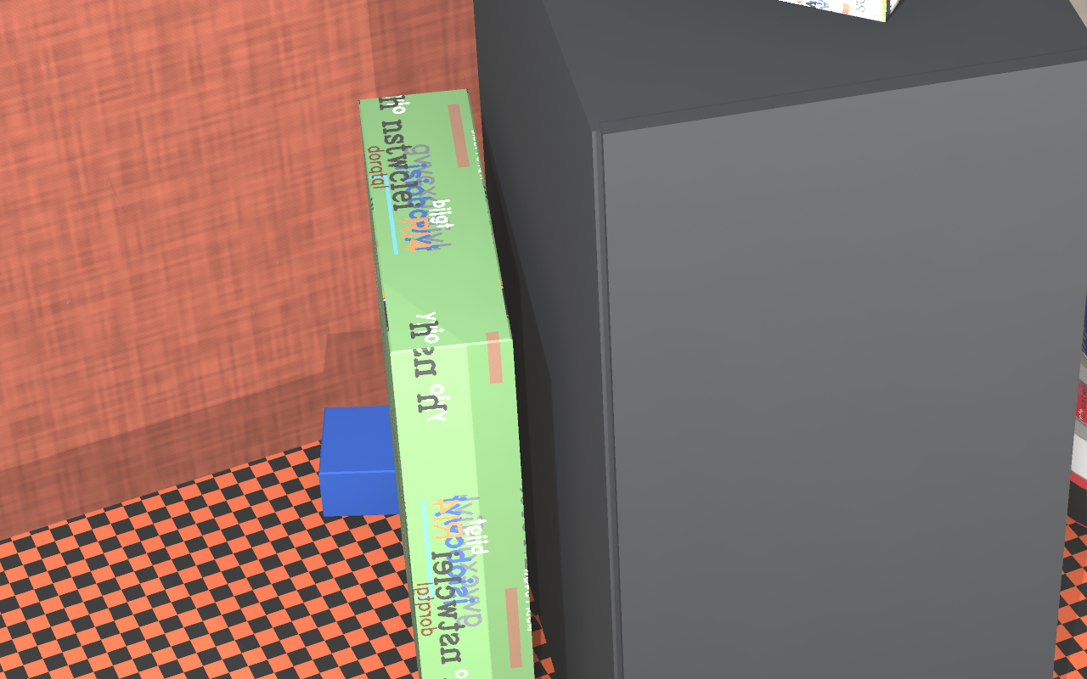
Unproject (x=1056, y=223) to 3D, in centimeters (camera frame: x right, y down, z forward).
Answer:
(20.6, -4.7, 121.5)

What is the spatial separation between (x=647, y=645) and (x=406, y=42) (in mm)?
661

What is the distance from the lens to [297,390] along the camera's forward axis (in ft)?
6.590

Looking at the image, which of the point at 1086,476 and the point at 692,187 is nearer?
the point at 692,187

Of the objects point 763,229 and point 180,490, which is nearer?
point 763,229

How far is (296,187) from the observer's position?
1911mm

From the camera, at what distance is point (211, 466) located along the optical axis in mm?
2016

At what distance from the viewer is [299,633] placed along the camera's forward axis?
62.31 inches

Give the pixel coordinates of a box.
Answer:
[448,387]

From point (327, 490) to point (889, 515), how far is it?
0.433 metres

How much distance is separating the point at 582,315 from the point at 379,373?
791mm

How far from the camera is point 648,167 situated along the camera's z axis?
1.157 metres

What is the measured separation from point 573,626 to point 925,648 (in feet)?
0.596

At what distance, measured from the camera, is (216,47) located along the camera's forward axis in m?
1.825

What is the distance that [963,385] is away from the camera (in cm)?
125.9

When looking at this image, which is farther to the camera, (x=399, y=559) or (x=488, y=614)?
(x=399, y=559)

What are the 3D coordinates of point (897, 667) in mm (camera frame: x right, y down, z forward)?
(159, 147, 1357)

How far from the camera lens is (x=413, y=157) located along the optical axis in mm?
1412
